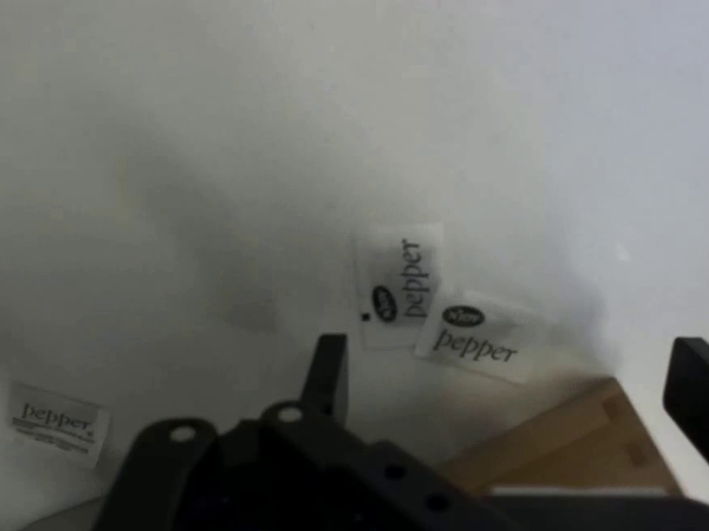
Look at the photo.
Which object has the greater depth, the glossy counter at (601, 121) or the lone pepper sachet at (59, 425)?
The lone pepper sachet.
